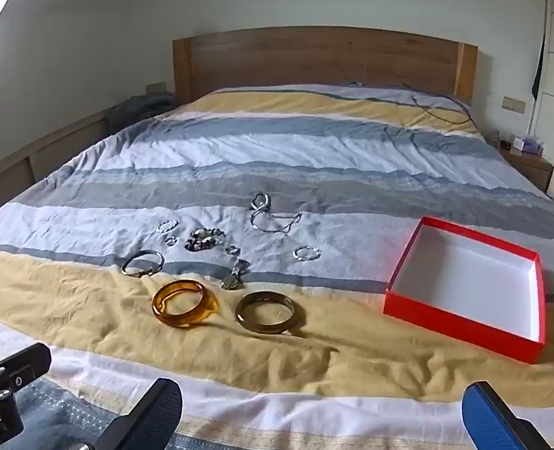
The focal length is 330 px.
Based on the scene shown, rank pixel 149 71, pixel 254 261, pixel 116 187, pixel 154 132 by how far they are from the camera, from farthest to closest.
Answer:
pixel 149 71
pixel 154 132
pixel 116 187
pixel 254 261

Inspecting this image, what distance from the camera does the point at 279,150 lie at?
950 millimetres

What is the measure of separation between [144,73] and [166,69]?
178 millimetres

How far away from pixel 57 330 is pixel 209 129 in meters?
1.09

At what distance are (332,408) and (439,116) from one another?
60.43 inches

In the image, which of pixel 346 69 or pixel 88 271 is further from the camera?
pixel 346 69

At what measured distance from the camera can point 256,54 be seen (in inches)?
72.46

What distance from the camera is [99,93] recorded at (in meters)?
1.86

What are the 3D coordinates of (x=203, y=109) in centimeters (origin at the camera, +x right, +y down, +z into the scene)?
(-38.8, -60.1, 160.8)

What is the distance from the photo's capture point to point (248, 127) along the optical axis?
4.183ft

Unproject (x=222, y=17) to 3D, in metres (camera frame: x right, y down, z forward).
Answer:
(-0.386, -1.338, 1.787)

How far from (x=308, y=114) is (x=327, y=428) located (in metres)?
1.41

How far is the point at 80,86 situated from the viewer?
1675 mm

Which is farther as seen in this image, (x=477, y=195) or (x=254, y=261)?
(x=477, y=195)

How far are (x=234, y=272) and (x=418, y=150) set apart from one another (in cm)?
82.4

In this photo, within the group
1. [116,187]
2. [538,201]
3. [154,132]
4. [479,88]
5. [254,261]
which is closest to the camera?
[254,261]

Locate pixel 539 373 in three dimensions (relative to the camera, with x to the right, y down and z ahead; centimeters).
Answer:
(29.3, 15.5, 25.4)

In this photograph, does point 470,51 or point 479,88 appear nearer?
point 470,51

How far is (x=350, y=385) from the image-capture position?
0.933 ft

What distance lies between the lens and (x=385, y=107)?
4.851 ft

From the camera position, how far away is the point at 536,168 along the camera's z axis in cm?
143.8

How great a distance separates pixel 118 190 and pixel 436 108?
4.753 ft

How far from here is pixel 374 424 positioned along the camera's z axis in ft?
0.78
